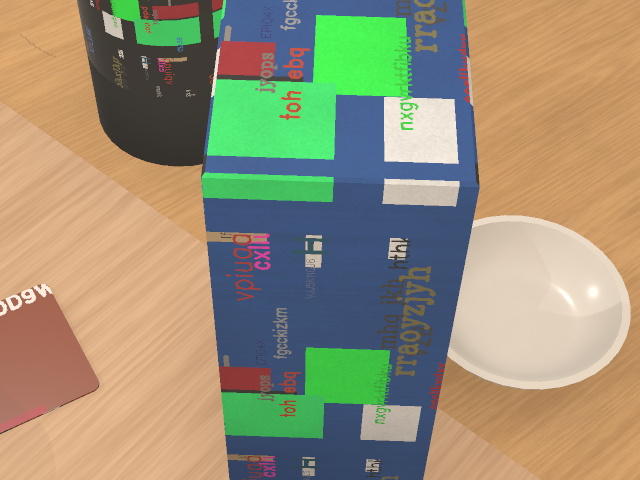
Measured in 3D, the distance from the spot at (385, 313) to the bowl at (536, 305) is 17 centimeters.
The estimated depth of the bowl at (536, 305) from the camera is 43 centimeters.
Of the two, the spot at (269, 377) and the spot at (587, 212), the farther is the spot at (587, 212).
